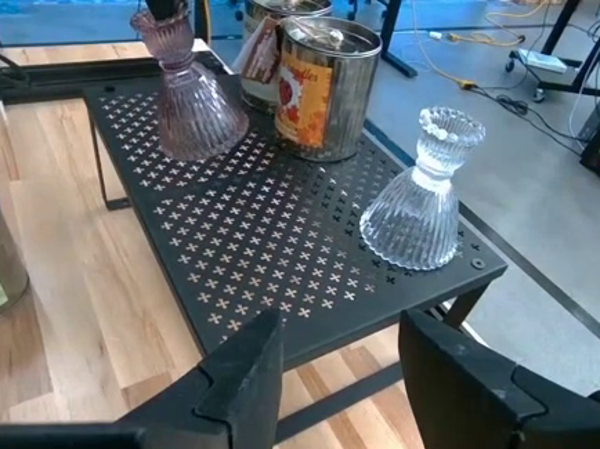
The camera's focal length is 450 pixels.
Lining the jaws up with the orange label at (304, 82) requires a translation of 0.5 in to the left and 2.2 in up.
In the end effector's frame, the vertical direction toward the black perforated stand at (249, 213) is down.
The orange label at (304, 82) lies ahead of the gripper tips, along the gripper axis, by 9.9 in.
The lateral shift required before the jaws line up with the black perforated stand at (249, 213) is 2.0 in to the left.
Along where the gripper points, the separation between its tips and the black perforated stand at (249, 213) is 7.9 in.
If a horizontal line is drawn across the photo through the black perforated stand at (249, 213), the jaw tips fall below it.
